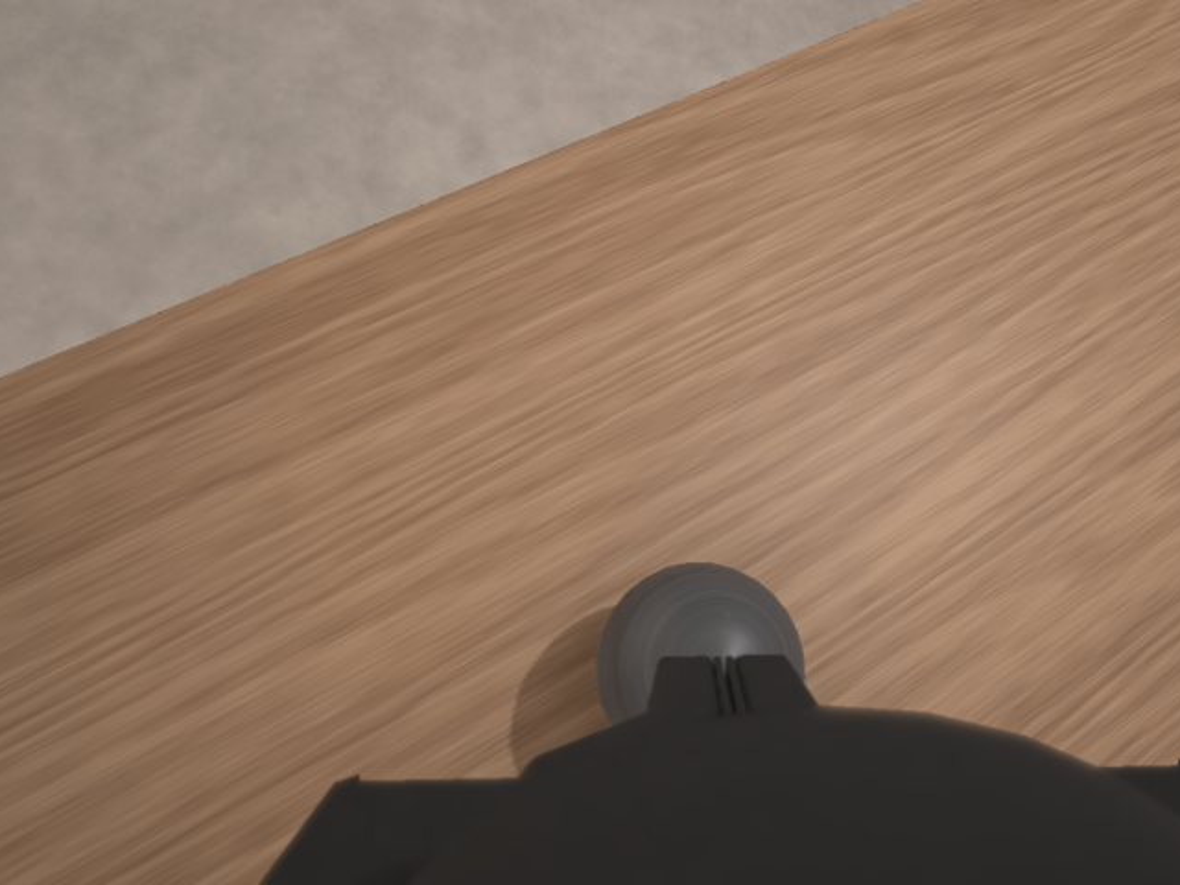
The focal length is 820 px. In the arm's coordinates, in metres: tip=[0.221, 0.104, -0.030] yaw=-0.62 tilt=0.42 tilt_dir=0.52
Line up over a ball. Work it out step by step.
Ball: pixel (686, 625)
Spot straight below the gripper: (661, 691)
Gap right in the picture ≈ 0.006 m
Gap up in the picture ≈ 0.015 m
Picture right, in the arm's axes = (cos(yaw), sin(yaw)) = (cos(-0.62), sin(-0.62)) = (0.814, -0.581)
Picture up, in the arm's axes = (-sin(yaw), cos(yaw)) = (0.581, 0.814)
Move = gap right × picture right + gap up × picture up = 0.006 × (0.814, -0.581) + 0.015 × (0.581, 0.814) = (0.014, 0.009) m
New position = tip + move = (0.221, 0.104) + (0.014, 0.009) = (0.235, 0.113) m
Distance to move = √(0.014² + 0.009²) = 0.017 m
Already lined up (within 0.02 m)? 0.017 < 0.02, so yes
